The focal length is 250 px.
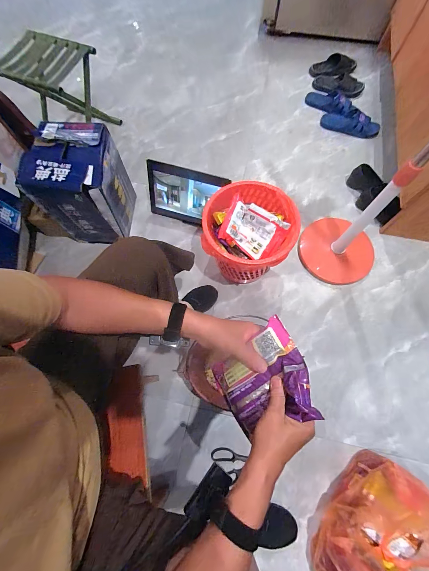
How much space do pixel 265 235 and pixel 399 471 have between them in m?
0.73

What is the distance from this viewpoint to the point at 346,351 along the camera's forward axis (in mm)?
874

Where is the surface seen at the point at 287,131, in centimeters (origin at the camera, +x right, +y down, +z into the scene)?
(35.7, -75.7, 124.8)

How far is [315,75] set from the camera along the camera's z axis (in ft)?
4.61

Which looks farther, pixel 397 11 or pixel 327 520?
pixel 397 11

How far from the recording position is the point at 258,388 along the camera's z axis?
0.39 meters

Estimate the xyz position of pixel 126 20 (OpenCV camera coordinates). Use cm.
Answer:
(-54.3, -163.2, 156.0)

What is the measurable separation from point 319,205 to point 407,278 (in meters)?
0.44

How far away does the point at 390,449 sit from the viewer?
766 mm

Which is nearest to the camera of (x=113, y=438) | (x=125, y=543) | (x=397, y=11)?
(x=125, y=543)

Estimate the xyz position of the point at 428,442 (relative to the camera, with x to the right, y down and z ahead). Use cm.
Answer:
(65.4, 48.2, 77.6)

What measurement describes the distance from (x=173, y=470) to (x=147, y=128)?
141.4cm

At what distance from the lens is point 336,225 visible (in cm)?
102.7

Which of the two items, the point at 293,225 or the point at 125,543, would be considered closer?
the point at 125,543

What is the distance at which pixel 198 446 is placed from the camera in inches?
30.48

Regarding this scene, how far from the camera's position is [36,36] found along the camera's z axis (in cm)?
96.1

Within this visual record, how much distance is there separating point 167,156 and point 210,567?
1.30 metres

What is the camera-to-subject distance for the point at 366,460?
719mm

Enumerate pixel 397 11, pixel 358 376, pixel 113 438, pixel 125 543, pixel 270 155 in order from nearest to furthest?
pixel 125 543
pixel 113 438
pixel 358 376
pixel 270 155
pixel 397 11

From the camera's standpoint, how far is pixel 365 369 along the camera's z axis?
0.85 m

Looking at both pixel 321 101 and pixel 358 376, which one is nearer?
pixel 358 376

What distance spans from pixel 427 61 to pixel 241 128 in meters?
0.77

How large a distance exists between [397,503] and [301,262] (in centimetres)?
71.9
